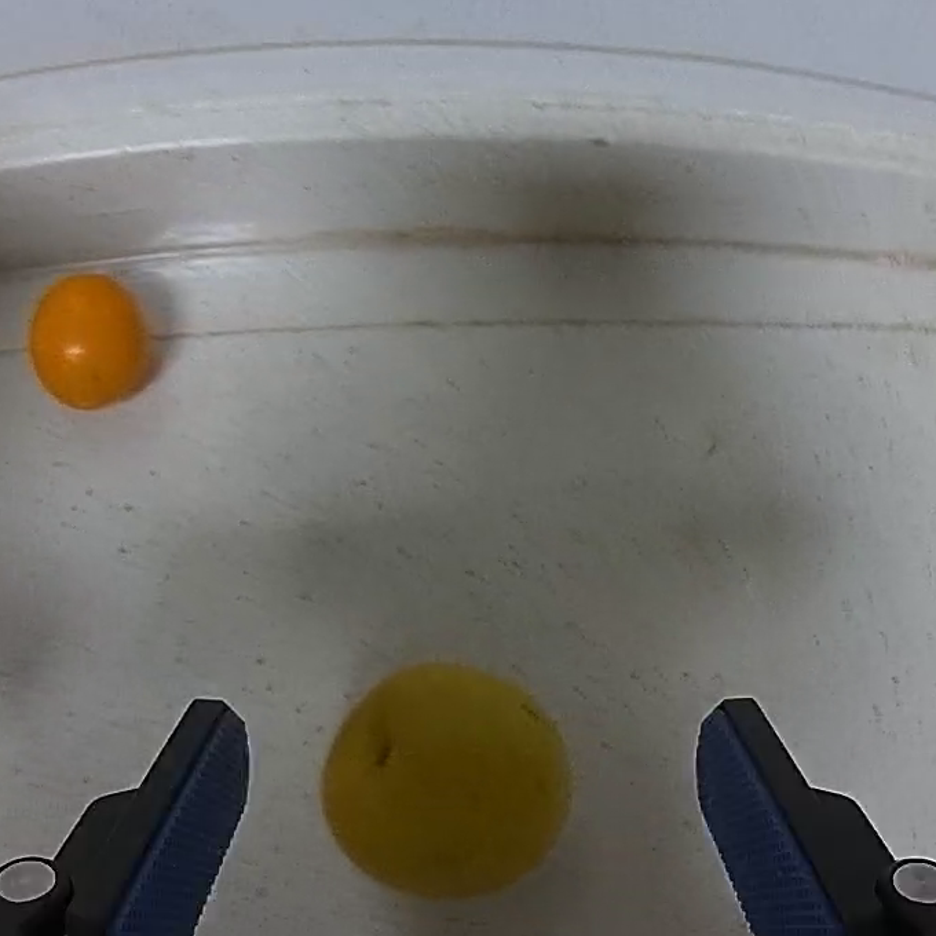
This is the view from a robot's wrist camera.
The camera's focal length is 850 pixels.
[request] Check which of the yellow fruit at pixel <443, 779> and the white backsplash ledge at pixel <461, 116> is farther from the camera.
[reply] Between the yellow fruit at pixel <443, 779> and the white backsplash ledge at pixel <461, 116>, the object deeper in the scene is the white backsplash ledge.
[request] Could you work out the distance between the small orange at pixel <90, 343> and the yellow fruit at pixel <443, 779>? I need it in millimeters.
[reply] Measured in 3D, the distance from the small orange at pixel <90, 343> to the yellow fruit at pixel <443, 779> is 132 mm.
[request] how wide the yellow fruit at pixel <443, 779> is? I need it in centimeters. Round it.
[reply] Edge to edge, the yellow fruit at pixel <443, 779> spans 5 cm.
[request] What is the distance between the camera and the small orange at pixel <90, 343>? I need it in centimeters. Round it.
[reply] The depth of the small orange at pixel <90, 343> is 19 cm.
